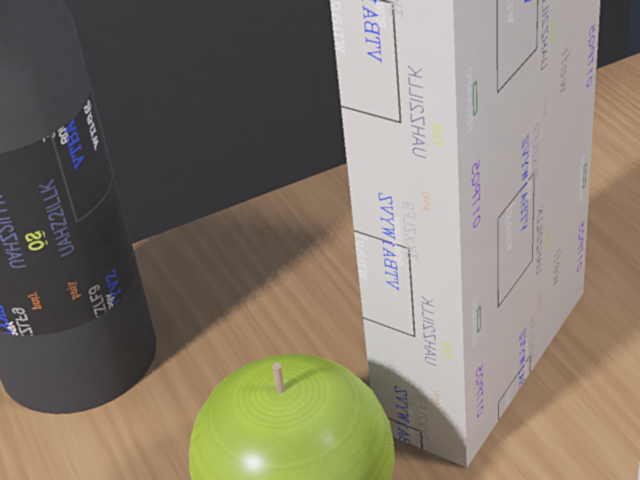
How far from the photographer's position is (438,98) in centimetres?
30.6

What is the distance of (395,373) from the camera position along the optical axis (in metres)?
0.386

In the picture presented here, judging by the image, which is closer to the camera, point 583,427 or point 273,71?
point 583,427

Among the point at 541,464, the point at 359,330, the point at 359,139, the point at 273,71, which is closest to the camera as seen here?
the point at 359,139

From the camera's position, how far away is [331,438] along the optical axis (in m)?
0.343

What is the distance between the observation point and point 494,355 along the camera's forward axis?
38.6 cm

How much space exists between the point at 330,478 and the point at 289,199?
197 millimetres

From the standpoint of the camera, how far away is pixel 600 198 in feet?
1.631

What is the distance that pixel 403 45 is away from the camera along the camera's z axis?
30.2cm

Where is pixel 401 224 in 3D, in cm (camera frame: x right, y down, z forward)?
(2.3, -0.4, 34.2)

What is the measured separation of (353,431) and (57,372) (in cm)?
12.5

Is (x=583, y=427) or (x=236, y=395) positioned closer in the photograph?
(x=236, y=395)

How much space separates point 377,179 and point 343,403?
0.067m

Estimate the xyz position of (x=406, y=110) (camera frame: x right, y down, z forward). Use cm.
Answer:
(2.3, -3.4, 31.5)

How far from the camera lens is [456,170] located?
31.8cm

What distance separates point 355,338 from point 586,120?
11.9cm

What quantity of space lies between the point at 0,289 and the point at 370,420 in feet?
0.435

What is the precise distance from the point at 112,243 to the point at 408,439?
120mm

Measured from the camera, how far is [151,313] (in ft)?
1.541

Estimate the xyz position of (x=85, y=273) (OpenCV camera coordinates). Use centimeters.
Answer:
(-7.8, 1.1, 39.9)

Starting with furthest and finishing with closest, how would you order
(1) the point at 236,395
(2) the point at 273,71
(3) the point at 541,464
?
1. (2) the point at 273,71
2. (3) the point at 541,464
3. (1) the point at 236,395

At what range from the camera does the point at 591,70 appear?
1.269 ft
